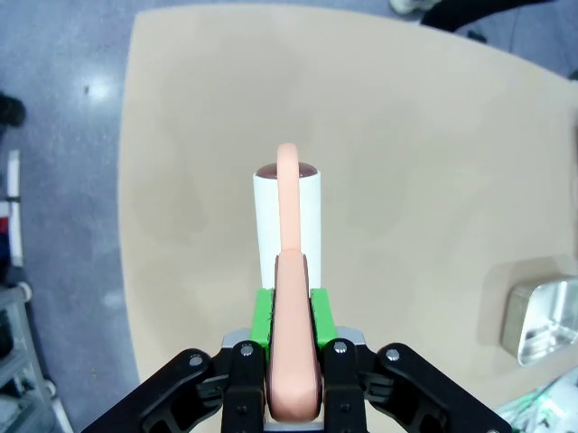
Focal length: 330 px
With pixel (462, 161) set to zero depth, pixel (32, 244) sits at 67.7 centimeters.
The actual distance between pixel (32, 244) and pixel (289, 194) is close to 137.9 centimeters.
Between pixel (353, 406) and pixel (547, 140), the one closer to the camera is pixel (353, 406).
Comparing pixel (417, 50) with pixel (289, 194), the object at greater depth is pixel (417, 50).
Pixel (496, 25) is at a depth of 129.9 centimeters.
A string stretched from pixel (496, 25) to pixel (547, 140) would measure 148.1 centimeters.
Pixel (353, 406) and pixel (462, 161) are 39.0 centimeters apart.
